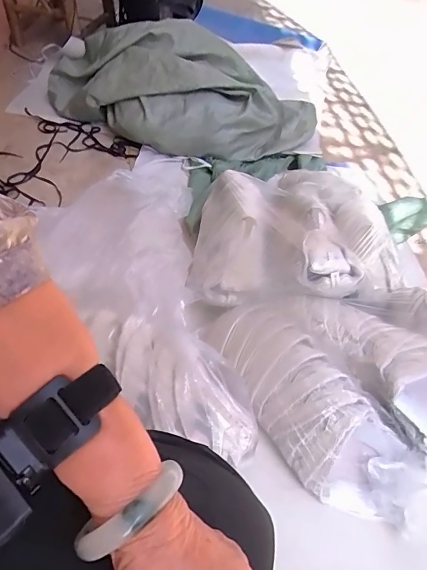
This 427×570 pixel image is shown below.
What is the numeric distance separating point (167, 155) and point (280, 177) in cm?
38.0

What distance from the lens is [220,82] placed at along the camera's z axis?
3.986 ft

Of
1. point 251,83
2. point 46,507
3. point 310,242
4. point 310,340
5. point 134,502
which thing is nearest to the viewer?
point 134,502

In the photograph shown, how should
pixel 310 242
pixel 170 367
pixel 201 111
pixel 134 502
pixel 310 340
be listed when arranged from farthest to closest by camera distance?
pixel 201 111, pixel 310 242, pixel 310 340, pixel 170 367, pixel 134 502

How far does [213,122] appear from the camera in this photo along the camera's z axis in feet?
3.623

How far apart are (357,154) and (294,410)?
108.1cm

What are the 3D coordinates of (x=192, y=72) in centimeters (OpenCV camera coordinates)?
(-6.0, -60.9, 117.3)

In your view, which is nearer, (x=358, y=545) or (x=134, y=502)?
(x=134, y=502)

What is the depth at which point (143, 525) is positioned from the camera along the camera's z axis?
0.206m

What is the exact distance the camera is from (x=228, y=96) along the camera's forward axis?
46.69 inches

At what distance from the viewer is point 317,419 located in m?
0.644

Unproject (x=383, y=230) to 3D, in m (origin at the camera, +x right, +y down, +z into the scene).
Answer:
(0.374, -0.121, 0.901)

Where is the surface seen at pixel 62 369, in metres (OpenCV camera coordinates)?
(-0.080, 0.045, 0.215)

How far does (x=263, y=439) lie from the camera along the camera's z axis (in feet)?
2.354

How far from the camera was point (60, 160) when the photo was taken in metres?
1.176

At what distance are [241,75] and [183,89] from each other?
288 millimetres

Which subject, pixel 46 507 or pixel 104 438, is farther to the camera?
pixel 46 507

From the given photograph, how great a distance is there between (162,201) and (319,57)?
4.217 ft

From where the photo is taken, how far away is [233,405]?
628mm

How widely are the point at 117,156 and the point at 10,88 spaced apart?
1.715 ft

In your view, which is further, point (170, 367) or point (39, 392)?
point (170, 367)

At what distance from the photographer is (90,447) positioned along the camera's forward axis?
21.0cm

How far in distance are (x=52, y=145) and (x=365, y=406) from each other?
1.094 metres
